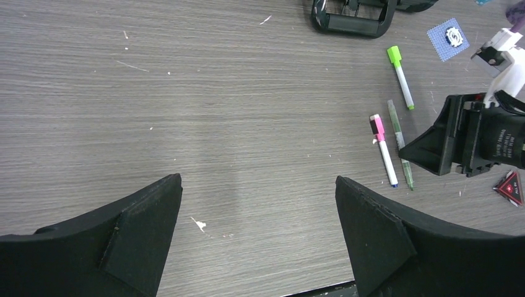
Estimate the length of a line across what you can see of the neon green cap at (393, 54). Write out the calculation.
Real size: about 3.3 cm
Edges: (391, 47), (398, 66)
Size in pixels = sqrt((398 - 391)^2 + (66 - 47)^2) = 20 px
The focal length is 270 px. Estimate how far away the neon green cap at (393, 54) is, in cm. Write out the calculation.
Depth = focal length * real size / size in pixels = 270 * 3.3 / 20 = 44.5 cm
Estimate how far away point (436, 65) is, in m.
0.471
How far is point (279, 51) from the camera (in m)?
0.380
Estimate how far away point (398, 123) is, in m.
0.423
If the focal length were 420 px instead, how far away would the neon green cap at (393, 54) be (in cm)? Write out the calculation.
Depth = focal length * real size / size in pixels = 420 * 3.3 / 20 = 69.3 cm
